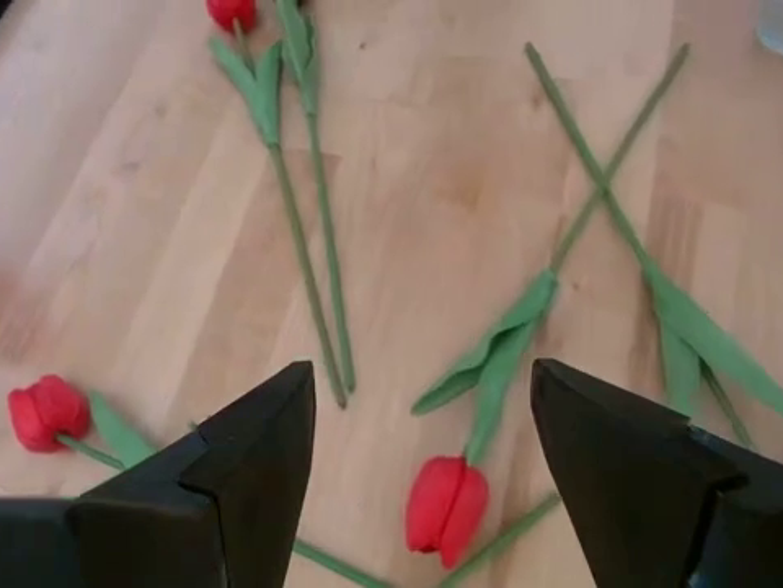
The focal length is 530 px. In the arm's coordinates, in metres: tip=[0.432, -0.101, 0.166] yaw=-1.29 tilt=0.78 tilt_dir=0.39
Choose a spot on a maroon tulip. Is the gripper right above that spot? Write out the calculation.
Maroon tulip: pixel (449, 492)
Going straight down, the gripper lands at: (431, 470)
Error right in the image ~ 0.008 m
Error up in the image ~ -0.009 m
Image right, in the arm's axes = (cos(yaw), sin(yaw)) = (cos(-1.29), sin(-1.29)) = (0.277, -0.961)
Image up, in the arm's axes = (-sin(yaw), cos(yaw)) = (0.961, 0.277)
Move = error right * image right + error up * image up = 0.008 * (0.277, -0.961) + (-0.009) * (0.961, 0.277) = (-0.006, -0.010) m
Target = tip + move = (0.432, -0.101) + (-0.006, -0.010) = (0.426, -0.111) m
Distance to move = sqrt((-0.006)**2 + (-0.010)**2) = 0.012 m
Lined up (within 0.02 m)? 0.012 < 0.02, so yes
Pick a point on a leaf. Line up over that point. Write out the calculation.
Leaf: pixel (532, 304)
Going straight down, the gripper lands at: (431, 470)
Error right in the image ~ 0.056 m
Error up in the image ~ 0.084 m
Image right, in the arm's axes = (cos(yaw), sin(yaw)) = (cos(-1.29), sin(-1.29)) = (0.277, -0.961)
Image up, in the arm's axes = (-sin(yaw), cos(yaw)) = (0.961, 0.277)
Move = error right * image right + error up * image up = 0.056 * (0.277, -0.961) + 0.084 * (0.961, 0.277) = (0.096, -0.031) m
Target = tip + move = (0.432, -0.101) + (0.096, -0.031) = (0.528, -0.132) m
Distance to move = sqrt(0.096**2 + (-0.031)**2) = 0.101 m
Lined up before moving (within 0.02 m)? 0.101 >= 0.02, so no
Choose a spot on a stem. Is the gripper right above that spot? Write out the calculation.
Stem: pixel (274, 147)
Going straight down, the gripper lands at: (431, 470)
Error right in the image ~ -0.094 m
Error up in the image ~ 0.210 m
Image right, in the arm's axes = (cos(yaw), sin(yaw)) = (cos(-1.29), sin(-1.29)) = (0.277, -0.961)
Image up, in the arm's axes = (-sin(yaw), cos(yaw)) = (0.961, 0.277)
Move = error right * image right + error up * image up = -0.094 * (0.277, -0.961) + 0.210 * (0.961, 0.277) = (0.176, 0.149) m
Target = tip + move = (0.432, -0.101) + (0.176, 0.149) = (0.608, 0.048) m
Distance to move = sqrt(0.176**2 + 0.149**2) = 0.231 m
Lined up (within 0.02 m)? 0.231 >= 0.02, so no
